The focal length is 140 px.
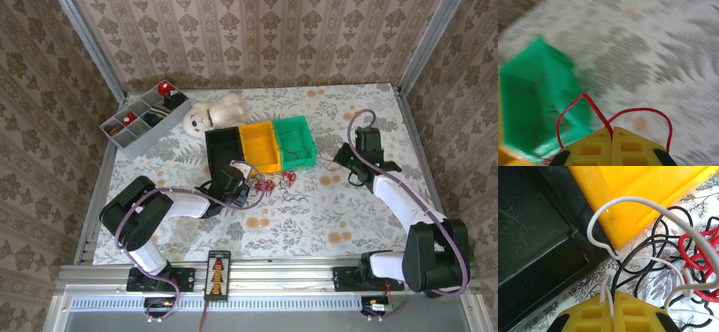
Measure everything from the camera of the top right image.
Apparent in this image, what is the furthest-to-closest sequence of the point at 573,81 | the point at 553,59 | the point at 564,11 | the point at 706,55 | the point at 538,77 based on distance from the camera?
the point at 564,11 → the point at 538,77 → the point at 573,81 → the point at 553,59 → the point at 706,55

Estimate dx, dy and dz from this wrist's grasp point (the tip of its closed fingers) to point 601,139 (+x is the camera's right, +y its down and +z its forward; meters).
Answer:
(-0.005, -0.005, -0.020)

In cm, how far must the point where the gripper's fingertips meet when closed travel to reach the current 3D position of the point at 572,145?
3.2

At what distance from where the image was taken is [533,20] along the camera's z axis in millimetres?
386

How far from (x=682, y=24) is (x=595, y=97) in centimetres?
18.7

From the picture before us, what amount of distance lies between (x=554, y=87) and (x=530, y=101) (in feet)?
0.412

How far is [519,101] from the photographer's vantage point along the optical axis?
0.811 feet

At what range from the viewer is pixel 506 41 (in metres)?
0.418

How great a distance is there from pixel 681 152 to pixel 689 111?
54 millimetres

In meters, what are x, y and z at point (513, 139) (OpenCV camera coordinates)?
(-0.145, 0.086, 0.202)

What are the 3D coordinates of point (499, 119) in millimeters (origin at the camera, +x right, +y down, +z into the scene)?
(-176, 59, 213)

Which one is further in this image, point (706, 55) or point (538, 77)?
point (538, 77)

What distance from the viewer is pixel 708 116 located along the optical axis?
17.1 cm

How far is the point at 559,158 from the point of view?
0.059 m

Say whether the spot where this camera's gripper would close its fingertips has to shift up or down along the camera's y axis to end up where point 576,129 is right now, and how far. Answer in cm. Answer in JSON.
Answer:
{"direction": "down", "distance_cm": 3.3}

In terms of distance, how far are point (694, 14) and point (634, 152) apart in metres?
0.236

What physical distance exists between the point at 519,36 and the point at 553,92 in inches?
12.87

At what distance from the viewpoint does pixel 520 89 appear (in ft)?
0.868

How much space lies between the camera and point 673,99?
192 mm

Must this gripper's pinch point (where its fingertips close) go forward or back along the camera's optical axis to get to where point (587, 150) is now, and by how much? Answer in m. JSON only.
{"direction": "back", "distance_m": 0.021}

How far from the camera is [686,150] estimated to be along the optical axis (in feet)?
0.564

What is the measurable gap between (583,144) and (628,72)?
17.4cm

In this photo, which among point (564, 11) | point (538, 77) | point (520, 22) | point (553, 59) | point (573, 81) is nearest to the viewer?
point (553, 59)

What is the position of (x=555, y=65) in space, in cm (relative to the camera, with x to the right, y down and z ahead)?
(-8.6, -2.8, 21.6)

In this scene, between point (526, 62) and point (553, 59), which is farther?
point (526, 62)

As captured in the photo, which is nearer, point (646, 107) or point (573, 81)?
point (646, 107)

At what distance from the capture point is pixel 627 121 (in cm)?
21.1
